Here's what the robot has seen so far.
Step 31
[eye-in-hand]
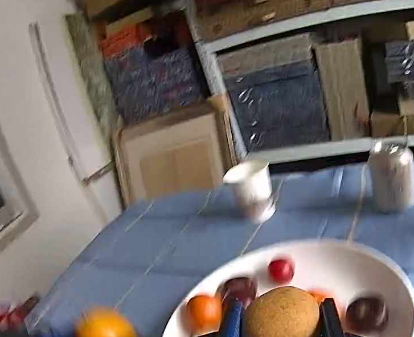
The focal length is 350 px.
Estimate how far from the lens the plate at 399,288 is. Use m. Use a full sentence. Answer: Looking through the camera, the plate at 399,288 is about 0.28 m away.
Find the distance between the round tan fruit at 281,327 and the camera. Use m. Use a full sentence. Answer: The camera is separated from the round tan fruit at 281,327 by 0.09 m.
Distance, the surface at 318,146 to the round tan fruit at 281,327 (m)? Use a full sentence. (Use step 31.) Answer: As the crow flies, the surface at 318,146 to the round tan fruit at 281,327 is 1.37 m.
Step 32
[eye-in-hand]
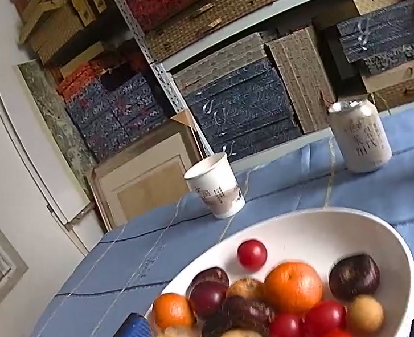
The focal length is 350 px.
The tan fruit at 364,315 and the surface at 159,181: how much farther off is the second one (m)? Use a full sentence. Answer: Subtracting the depth of the tan fruit at 364,315 from that of the surface at 159,181 gives 1.31 m.
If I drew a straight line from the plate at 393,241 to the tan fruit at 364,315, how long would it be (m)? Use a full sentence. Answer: The distance from the plate at 393,241 to the tan fruit at 364,315 is 0.07 m.
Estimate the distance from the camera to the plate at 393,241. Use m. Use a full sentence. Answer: From the viewpoint of this photo, the plate at 393,241 is 0.23 m away.
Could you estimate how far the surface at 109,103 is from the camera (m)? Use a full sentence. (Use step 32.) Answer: The surface at 109,103 lies at roughly 1.66 m from the camera.
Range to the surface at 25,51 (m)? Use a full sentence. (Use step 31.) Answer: The depth of the surface at 25,51 is 1.43 m.
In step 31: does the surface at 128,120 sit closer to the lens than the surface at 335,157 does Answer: no
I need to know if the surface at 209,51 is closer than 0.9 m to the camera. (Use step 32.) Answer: no
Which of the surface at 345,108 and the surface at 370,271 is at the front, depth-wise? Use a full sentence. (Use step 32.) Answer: Measured from the camera, the closer of the surface at 345,108 and the surface at 370,271 is the surface at 370,271.
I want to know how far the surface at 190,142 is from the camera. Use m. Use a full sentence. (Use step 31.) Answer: Looking through the camera, the surface at 190,142 is about 1.51 m away.
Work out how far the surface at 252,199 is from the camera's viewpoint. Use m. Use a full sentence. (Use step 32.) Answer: The camera's distance to the surface at 252,199 comes out to 0.54 m.
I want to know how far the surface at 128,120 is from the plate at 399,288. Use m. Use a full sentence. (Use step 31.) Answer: The vector from the surface at 128,120 to the plate at 399,288 has a length of 1.71 m.
